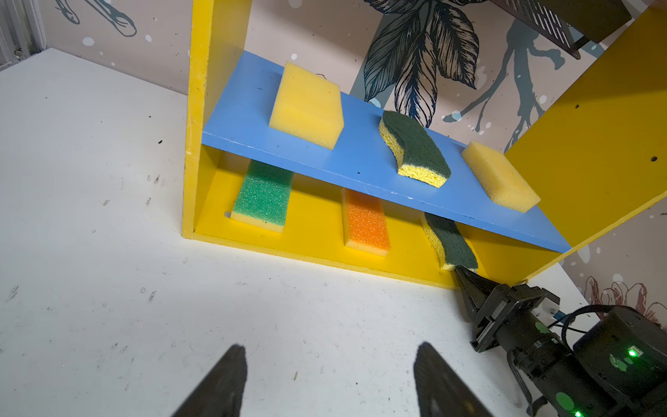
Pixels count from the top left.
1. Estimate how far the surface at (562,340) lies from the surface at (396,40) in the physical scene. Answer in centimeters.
approx. 50.1 cm
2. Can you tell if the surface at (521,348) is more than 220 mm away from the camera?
yes
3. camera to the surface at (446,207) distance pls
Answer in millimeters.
approx. 299 mm
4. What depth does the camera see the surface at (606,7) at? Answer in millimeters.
approx. 325 mm
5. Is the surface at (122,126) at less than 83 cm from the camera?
yes
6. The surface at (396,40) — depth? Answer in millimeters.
approx. 490 mm
